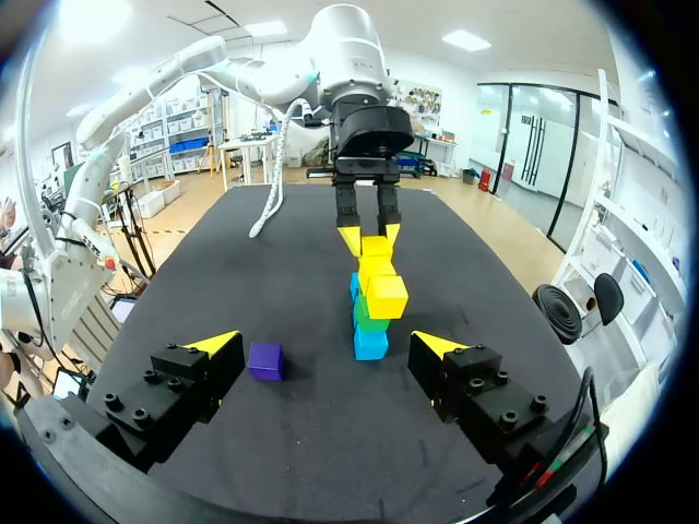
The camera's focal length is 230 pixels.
<question>How far back is pixel (532, 241) relative to pixel (469, 260), as seen by the camera?
1. 1.12 meters
2. 1.76 meters
3. 0.46 meters
4. 0.71 meters</question>
<answer>2</answer>
<question>How far back is pixel (348, 325) relative to pixel (221, 421), as seen by the camera?
1. 0.24 meters
2. 0.12 meters
3. 0.99 meters
4. 0.49 meters</question>
<answer>2</answer>
<question>I'd like to know the distance between pixel (348, 325) and pixel (228, 359).
1. 0.12 meters
2. 0.20 meters</question>
<answer>2</answer>
